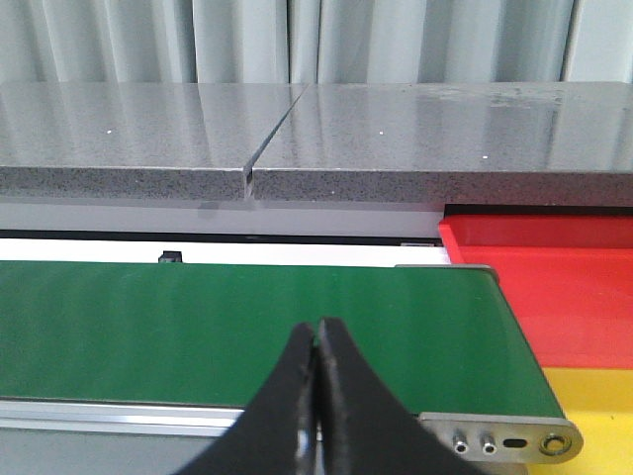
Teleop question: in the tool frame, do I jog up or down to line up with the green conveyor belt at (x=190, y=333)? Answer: Down.
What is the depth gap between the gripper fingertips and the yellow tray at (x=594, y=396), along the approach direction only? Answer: Roughly 7.1 in.
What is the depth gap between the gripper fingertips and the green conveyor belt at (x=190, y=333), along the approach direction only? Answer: Roughly 6.9 in.
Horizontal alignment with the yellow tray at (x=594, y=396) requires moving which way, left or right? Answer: Right.
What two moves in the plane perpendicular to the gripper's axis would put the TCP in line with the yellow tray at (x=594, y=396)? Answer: Right by 7.5 in, down by 6.2 in.
